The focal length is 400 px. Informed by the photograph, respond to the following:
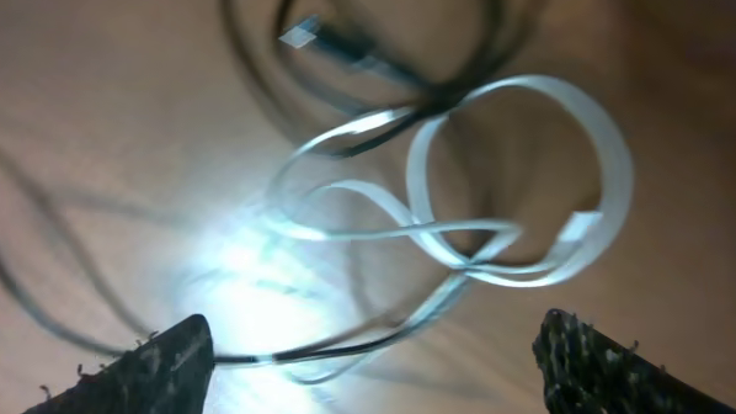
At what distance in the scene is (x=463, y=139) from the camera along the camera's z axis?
0.21m

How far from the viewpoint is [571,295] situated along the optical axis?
0.703 ft

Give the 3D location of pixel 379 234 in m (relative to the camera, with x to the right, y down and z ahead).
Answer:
(0.006, 0.015, 0.221)

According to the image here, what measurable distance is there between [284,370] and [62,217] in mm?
164

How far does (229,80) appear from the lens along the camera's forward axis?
21.9cm

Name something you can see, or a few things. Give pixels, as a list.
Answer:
- white cable (574, 99)

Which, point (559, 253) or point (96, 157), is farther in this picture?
point (96, 157)

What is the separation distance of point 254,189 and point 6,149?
0.512 ft

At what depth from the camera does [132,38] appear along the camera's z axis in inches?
8.71

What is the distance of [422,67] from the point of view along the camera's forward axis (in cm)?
20.8

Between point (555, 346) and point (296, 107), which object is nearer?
point (555, 346)

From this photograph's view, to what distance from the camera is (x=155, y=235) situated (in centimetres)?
23.5

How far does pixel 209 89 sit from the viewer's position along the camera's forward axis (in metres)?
0.22

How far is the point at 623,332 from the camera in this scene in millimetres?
214

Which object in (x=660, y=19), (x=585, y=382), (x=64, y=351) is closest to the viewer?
(x=585, y=382)

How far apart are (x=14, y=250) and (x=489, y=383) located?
29.9cm

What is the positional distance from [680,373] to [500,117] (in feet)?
0.55

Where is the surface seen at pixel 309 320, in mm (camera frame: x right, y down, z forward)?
(-34, 66, 231)
